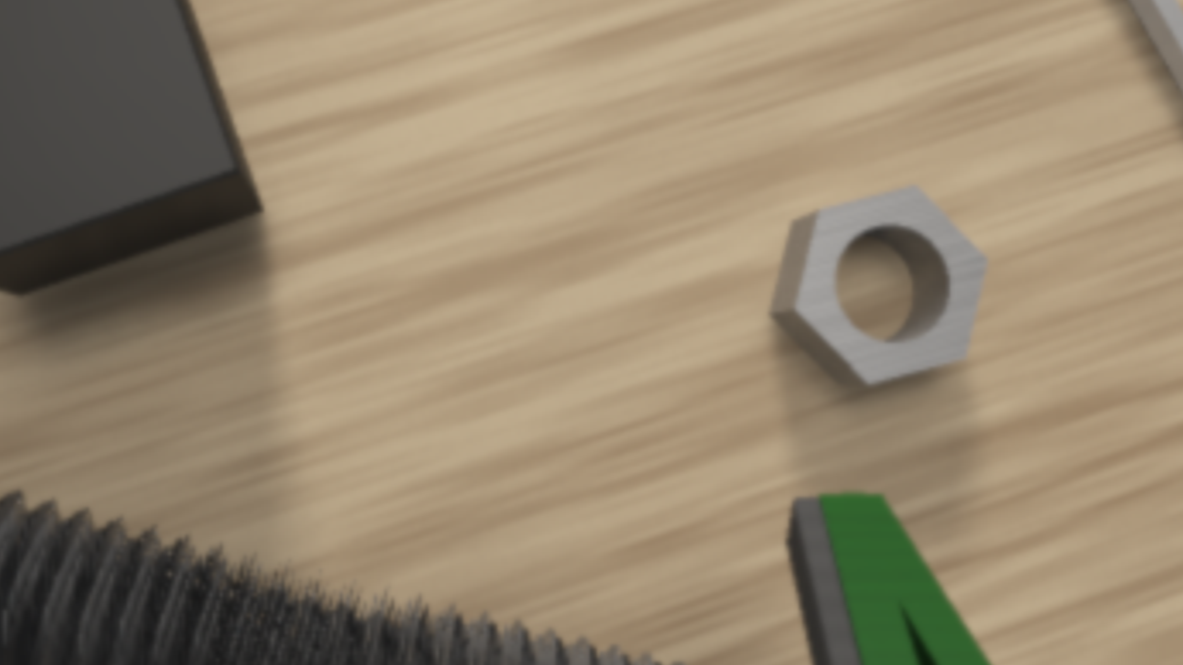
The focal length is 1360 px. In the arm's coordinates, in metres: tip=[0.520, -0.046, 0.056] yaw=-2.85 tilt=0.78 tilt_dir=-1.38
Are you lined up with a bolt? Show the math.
Bolt: at (104, 625)
Spot straight below the gripper: (371, 478)
Offset right in the image ≈ -0.024 m
Offset up in the image ≈ -0.011 m
Image right, in the arm's axes = (cos(yaw), sin(yaw)) = (cos(-2.85), sin(-2.85)) = (-0.958, -0.287)
Image up, in the arm's axes = (-sin(yaw), cos(yaw)) = (0.287, -0.958)
Move = offset right * image right + offset up * image up = -0.024 * (-0.958, -0.287) + (-0.011) * (0.287, -0.958) = (0.020, 0.017) m
Target = tip + move = (0.520, -0.046) + (0.020, 0.017) = (0.540, -0.029) m
Distance to move = sqrt(0.020^2 + 0.017^2) = 0.026 m
Lined up (within 0.02 m)? 0.026 >= 0.02, so no
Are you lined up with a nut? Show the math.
Nut: at (927, 265)
Spot straight below the gripper: (371, 478)
Offset right in the image ≈ 0.061 m
Offset up in the image ≈ 0.023 m
Image right, in the arm's axes = (cos(yaw), sin(yaw)) = (cos(-2.85), sin(-2.85)) = (-0.958, -0.287)
Image up, in the arm's axes = (-sin(yaw), cos(yaw)) = (0.287, -0.958)
Move = offset right * image right + offset up * image up = 0.061 * (-0.958, -0.287) + 0.023 * (0.287, -0.958) = (-0.052, -0.040) m
Target = tip + move = (0.520, -0.046) + (-0.052, -0.040) = (0.468, -0.086) m
Distance to move = sqrt((-0.052)^2 + (-0.040)^2) = 0.066 m
Lined up (within 0.02 m)? 0.066 >= 0.02, so no
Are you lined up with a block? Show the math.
Block: at (56, 101)
Spot straight below the gripper: (371, 478)
Offset right in the image ≈ -0.028 m
Offset up in the image ≈ 0.036 m
Image right, in the arm's axes = (cos(yaw), sin(yaw)) = (cos(-2.85), sin(-2.85)) = (-0.958, -0.287)
Image up, in the arm's axes = (-sin(yaw), cos(yaw)) = (0.287, -0.958)
Move = offset right * image right + offset up * image up = -0.028 * (-0.958, -0.287) + 0.036 * (0.287, -0.958) = (0.037, -0.026) m
Target = tip + move = (0.520, -0.046) + (0.037, -0.026) = (0.557, -0.072) m
Distance to move = sqrt(0.037^2 + (-0.026)^2) = 0.045 m
Lined up (within 0.02 m)? 0.045 >= 0.02, so no
